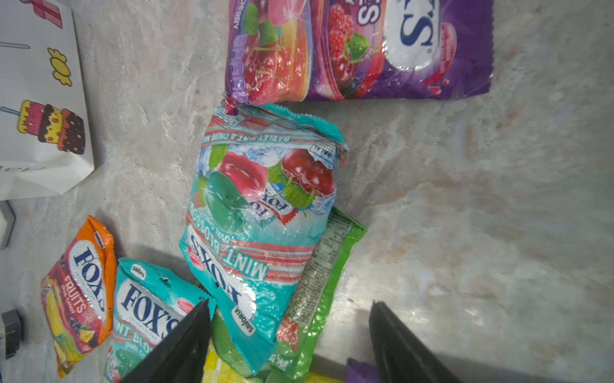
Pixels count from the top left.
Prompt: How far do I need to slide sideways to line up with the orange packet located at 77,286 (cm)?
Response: 25 cm left

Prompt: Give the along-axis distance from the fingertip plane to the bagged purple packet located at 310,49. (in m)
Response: 0.08 m

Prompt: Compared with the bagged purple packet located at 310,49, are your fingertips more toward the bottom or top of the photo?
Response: bottom

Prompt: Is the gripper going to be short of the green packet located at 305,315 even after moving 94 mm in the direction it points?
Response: no

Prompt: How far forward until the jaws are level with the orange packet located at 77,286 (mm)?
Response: 120 mm

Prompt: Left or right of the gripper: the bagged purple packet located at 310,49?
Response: right

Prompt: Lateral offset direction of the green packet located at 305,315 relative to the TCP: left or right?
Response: right

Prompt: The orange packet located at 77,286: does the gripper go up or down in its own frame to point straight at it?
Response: down

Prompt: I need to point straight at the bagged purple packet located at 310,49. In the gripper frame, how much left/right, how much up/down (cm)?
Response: 1 cm right; 10 cm up

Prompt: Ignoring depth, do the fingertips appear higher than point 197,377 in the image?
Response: yes

